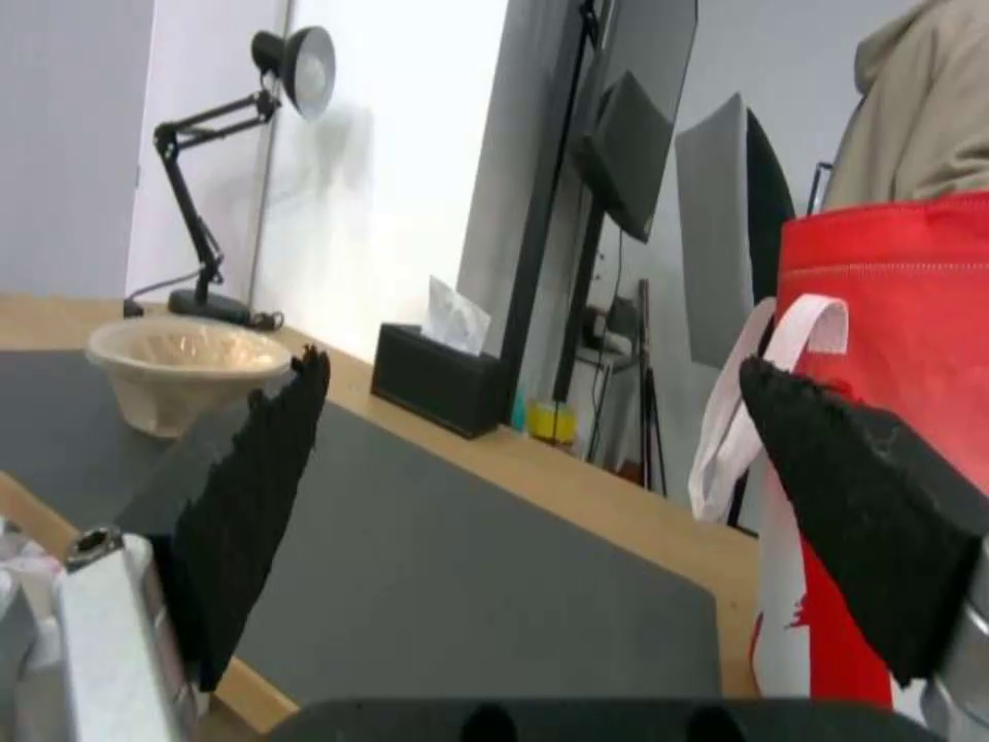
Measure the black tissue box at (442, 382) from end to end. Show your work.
True size ~ 23.4 cm
Edge pixels: (375, 355), (504, 407)
Apparent size = sqrt((504 - 375)**2 + (407 - 355)**2) = 139 px
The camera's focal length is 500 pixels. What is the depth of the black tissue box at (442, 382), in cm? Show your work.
Depth = focal length * true size / apparent size = 500 * 23.4 / 139 = 84.2 cm
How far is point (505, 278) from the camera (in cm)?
116.8
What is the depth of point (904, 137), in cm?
93.3
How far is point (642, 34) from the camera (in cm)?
104.8
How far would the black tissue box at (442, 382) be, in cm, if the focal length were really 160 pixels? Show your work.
Depth = focal length * true size / apparent size = 160 * 23.4 / 139 = 26.9 cm
